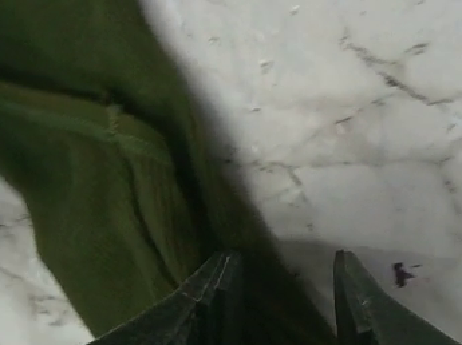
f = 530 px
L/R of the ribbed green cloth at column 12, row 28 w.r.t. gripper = Left
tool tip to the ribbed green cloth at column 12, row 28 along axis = 5.5 cm
